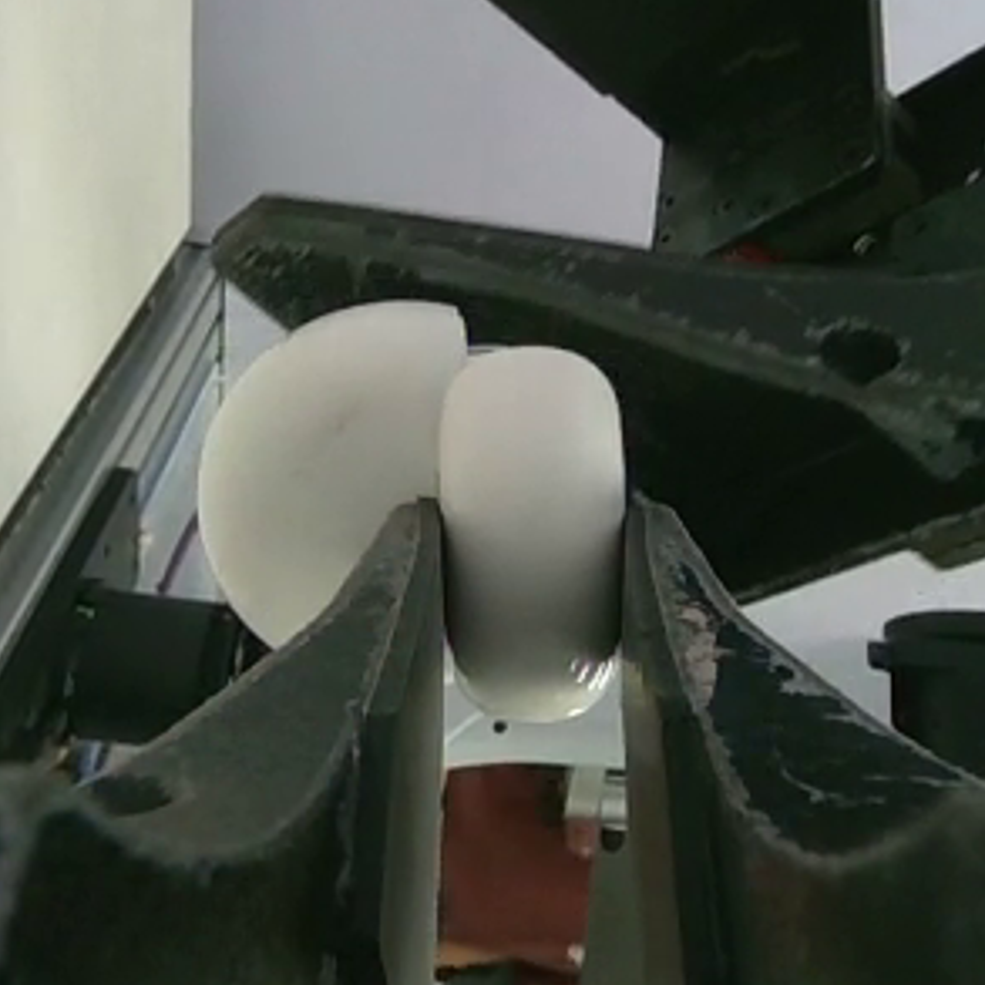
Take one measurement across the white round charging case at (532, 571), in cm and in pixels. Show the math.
Physical size ≈ 4.1 cm
Opposite edges: (532, 347), (532, 721)
Apparent size = 721 − 347 = 374 px
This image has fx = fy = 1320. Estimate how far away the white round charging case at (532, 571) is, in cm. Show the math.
Depth = focal length × physical size ÷ apparent size = 1320 × 4.1 ÷ 374 = 14.5 cm
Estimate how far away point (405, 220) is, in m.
0.161
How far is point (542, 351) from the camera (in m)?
0.143
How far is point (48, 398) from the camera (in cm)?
51.3
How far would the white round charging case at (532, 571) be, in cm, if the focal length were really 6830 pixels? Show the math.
Depth = focal length × physical size ÷ apparent size = 6830 × 4.1 ÷ 374 = 74.9 cm
